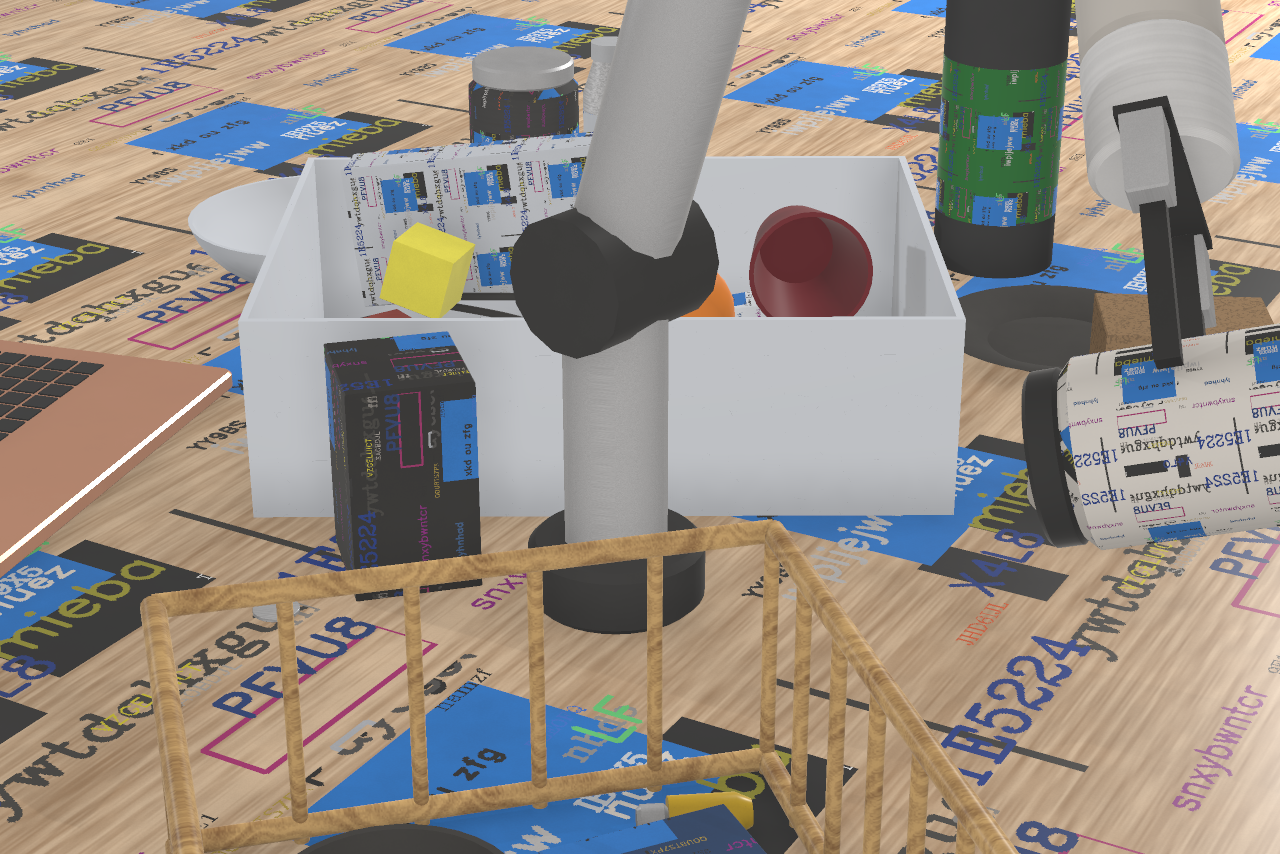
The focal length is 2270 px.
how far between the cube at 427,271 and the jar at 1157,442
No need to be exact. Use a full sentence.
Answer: A straight line from the cube at 427,271 to the jar at 1157,442 would be 0.6 m long.
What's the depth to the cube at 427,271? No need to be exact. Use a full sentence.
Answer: The range from the camera to the cube at 427,271 is 1.4 m.
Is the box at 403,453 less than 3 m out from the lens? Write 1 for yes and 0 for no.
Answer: 1
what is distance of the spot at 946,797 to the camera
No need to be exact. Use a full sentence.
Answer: The spot at 946,797 has a depth from the camera of 0.8 m.
